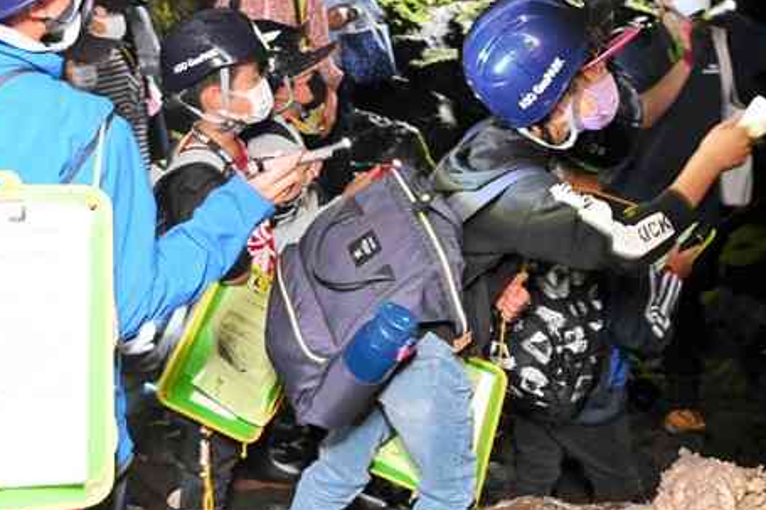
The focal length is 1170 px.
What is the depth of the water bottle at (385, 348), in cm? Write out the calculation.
Edge pixels: (412, 313), (351, 375)
Physical size: about 25.3 cm
Size in the image = sqrt((412 - 351)^2 + (375 - 313)^2) = 87 px
Depth = focal length * physical size / size in the image = 1170 * 25.3 / 87 = 340.2 cm
